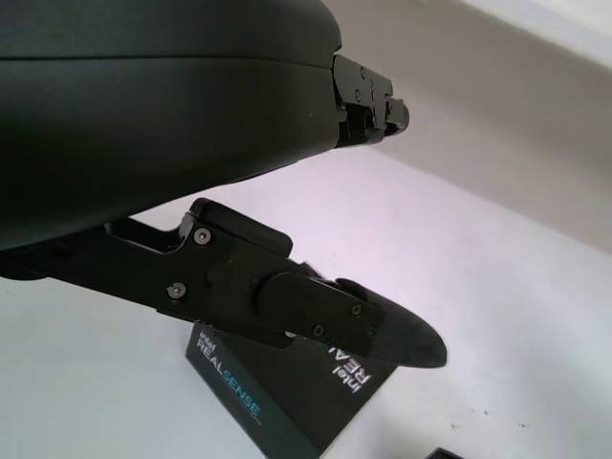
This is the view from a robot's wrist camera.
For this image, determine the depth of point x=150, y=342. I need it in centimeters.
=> roughly 21 centimeters
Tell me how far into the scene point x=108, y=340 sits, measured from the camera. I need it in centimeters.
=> roughly 20 centimeters
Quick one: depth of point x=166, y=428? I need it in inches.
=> roughly 8 inches
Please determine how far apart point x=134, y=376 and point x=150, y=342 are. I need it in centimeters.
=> roughly 2 centimeters
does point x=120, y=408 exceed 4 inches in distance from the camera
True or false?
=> true
